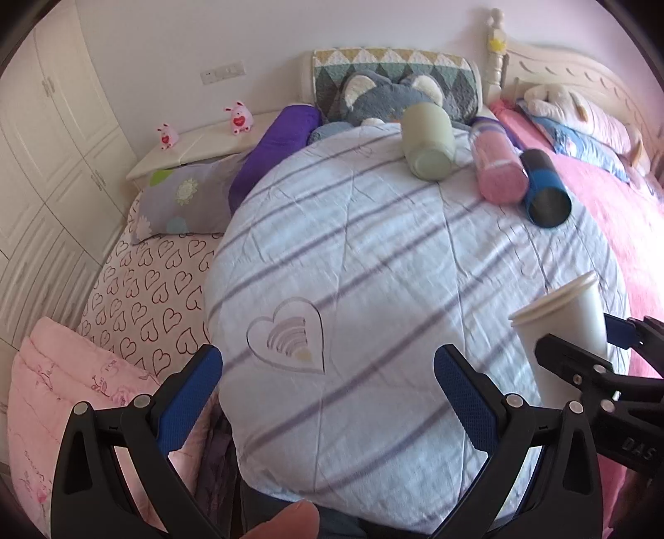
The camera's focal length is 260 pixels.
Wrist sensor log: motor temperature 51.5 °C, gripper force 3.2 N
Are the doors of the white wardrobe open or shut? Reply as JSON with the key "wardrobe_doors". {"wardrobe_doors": "shut"}
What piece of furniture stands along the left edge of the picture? It is a white cabinet or wardrobe with panelled doors.
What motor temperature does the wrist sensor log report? The motor temperature is reported as 51.5 °C.
For this image, determine the depth of the spot at (203, 145). 103.7 cm from the camera.
is the camera less than 44 cm away from the spot at (377, 212) Yep
Please tell me the depth of the plush toy at (385, 99) as seen from the camera. 71.2 cm or so.
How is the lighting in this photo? Bright and fairly even
I want to know how far the spot at (127, 251) is from the camera. About 96.2 cm.
